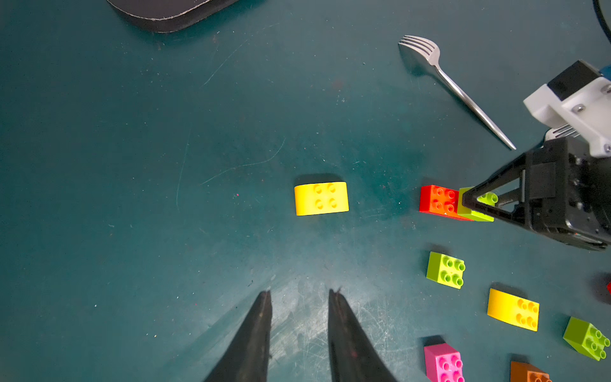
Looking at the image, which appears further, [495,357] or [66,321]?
[495,357]

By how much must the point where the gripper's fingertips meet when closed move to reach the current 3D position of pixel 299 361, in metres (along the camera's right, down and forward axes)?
(-0.003, 0.128, 0.136)

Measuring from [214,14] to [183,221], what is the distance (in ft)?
0.773

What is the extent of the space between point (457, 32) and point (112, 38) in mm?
462

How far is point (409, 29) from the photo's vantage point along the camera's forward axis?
12.24 inches

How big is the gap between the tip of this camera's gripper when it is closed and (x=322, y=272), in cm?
16.0

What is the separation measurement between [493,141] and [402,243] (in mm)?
204

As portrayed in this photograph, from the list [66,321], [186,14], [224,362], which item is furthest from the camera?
[186,14]

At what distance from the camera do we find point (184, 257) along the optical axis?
224 millimetres

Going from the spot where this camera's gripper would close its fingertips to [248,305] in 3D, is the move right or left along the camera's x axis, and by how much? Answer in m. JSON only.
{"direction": "left", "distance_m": 0.058}

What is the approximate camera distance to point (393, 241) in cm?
26.7

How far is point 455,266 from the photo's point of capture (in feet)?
0.834

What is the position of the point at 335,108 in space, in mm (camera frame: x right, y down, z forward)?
(43, -92, 275)

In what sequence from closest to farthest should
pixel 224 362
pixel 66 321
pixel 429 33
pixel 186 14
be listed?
pixel 224 362 < pixel 66 321 < pixel 186 14 < pixel 429 33

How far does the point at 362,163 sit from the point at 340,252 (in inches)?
4.17

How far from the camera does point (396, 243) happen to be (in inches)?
10.50

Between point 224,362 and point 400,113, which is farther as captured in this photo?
point 400,113

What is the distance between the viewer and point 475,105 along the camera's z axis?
306 mm

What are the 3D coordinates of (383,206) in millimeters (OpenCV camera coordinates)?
(103, 25, 270)

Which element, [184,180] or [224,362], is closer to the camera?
[224,362]

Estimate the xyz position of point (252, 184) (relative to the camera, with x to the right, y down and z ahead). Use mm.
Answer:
(-56, 0, 245)

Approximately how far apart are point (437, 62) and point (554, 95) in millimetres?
144

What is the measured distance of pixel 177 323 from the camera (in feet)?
0.709

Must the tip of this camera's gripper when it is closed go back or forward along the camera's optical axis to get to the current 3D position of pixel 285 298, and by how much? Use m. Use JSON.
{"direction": "forward", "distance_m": 0.141}

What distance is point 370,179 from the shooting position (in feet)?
0.890

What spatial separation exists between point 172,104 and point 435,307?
385 mm

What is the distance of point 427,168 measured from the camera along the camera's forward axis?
0.943 ft
